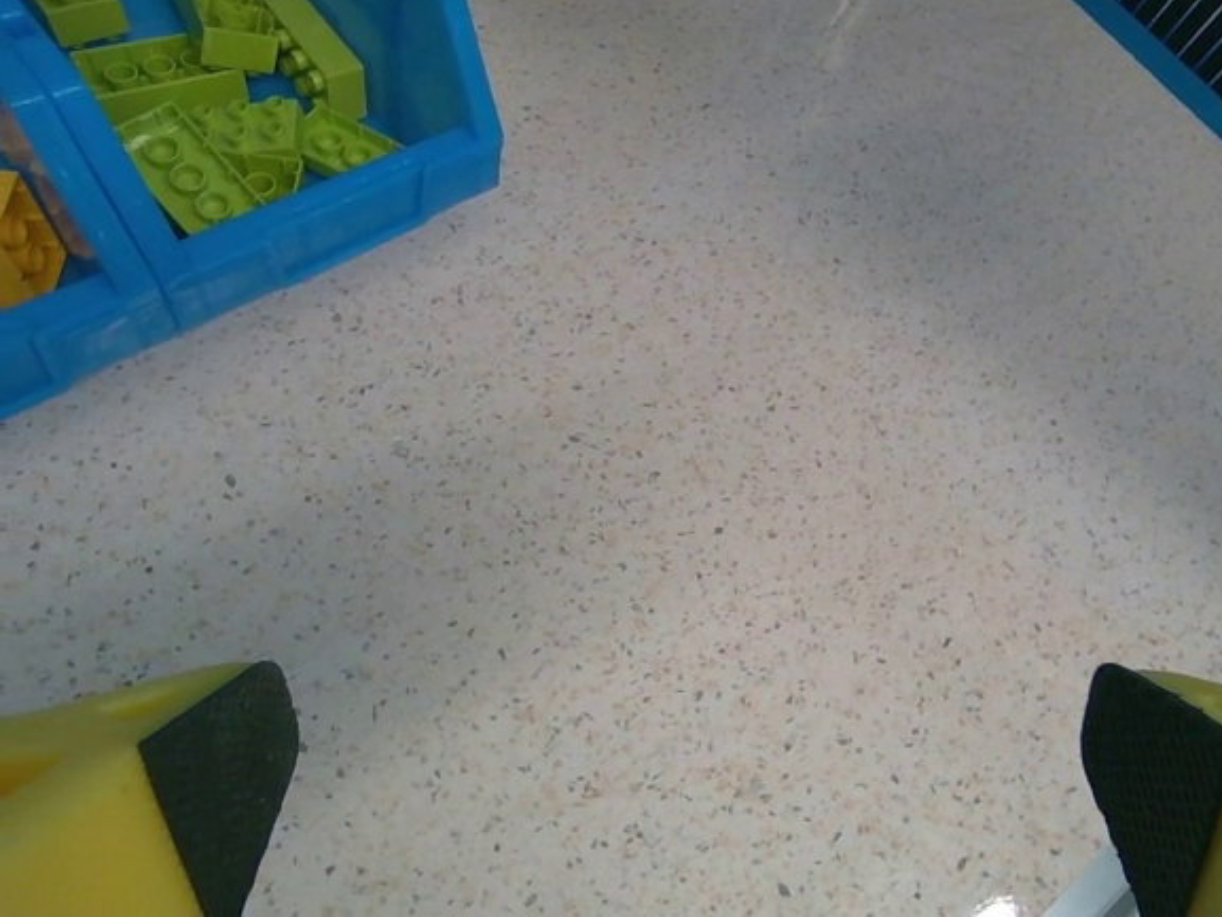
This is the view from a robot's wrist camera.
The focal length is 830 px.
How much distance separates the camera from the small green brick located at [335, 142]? 39.4 cm
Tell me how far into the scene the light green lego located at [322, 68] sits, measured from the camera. 38.8 cm
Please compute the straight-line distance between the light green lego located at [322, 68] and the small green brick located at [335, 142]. 3.4 cm
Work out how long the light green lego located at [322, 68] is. 7.0 cm
